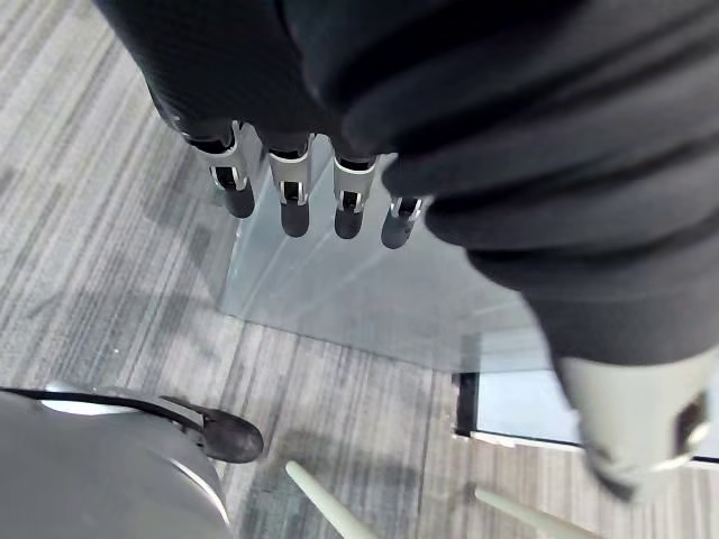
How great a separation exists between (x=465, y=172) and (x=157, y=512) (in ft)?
0.75

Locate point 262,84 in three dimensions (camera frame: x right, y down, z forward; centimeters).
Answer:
(-2.2, -4.1, 7.1)

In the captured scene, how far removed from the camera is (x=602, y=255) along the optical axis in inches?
2.69

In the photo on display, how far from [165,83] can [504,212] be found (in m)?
0.07

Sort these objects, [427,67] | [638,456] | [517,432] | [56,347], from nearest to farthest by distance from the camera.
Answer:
[427,67]
[638,456]
[56,347]
[517,432]

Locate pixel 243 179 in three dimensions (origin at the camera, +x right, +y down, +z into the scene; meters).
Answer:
(-0.053, -0.043, 0.144)

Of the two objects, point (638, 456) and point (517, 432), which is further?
point (517, 432)

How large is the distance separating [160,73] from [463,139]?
6.3cm

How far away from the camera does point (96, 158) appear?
1.869 feet

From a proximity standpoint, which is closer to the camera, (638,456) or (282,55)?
(282,55)

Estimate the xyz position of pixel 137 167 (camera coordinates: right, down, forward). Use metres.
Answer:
(-0.401, -0.196, 0.592)

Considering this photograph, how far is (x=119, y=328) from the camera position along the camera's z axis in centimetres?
53.0

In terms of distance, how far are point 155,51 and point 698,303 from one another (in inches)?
4.85

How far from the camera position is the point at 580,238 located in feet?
0.21

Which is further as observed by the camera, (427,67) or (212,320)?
(212,320)

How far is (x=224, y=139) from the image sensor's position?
0.360 feet

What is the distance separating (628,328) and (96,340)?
64.7cm

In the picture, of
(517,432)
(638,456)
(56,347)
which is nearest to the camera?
(638,456)

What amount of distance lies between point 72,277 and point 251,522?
1.542ft

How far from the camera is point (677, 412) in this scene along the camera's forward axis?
4.09 inches

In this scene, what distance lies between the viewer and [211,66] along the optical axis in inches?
2.62

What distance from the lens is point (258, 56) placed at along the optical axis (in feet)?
0.21

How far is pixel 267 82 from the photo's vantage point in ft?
0.23
